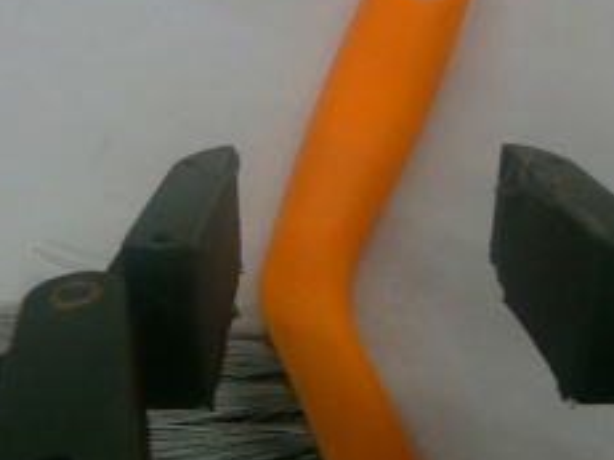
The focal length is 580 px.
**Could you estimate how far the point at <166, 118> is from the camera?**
0.143 m.

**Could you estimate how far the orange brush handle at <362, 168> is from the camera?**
0.123 m.

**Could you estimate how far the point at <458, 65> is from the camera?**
0.142 m.

